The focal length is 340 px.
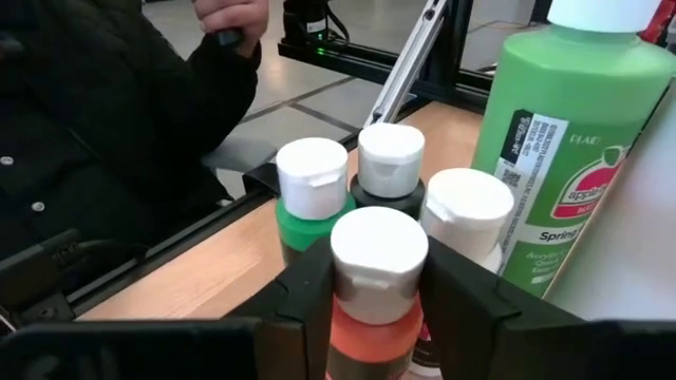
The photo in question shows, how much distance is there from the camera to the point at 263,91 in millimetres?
2566

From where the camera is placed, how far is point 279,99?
2445 mm

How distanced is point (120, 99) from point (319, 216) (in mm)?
481

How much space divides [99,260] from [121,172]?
0.327m

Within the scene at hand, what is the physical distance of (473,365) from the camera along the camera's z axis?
0.221ft

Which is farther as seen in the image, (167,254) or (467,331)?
(167,254)

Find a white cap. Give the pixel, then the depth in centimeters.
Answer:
[378, 277], 8.7 centimeters

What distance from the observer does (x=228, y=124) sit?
58.9 cm

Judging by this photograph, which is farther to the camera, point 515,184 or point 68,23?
point 68,23

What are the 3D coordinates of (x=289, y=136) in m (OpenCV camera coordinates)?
(-0.291, -0.327, 2.028)

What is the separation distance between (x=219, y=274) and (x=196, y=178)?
441mm

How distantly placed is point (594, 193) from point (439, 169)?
176 mm

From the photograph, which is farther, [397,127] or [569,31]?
[397,127]

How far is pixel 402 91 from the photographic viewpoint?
13.78 inches

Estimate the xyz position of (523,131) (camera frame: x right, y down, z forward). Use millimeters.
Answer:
(61, -20, 114)

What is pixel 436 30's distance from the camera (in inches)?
13.67

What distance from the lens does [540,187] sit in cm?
11.9

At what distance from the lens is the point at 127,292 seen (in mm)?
199
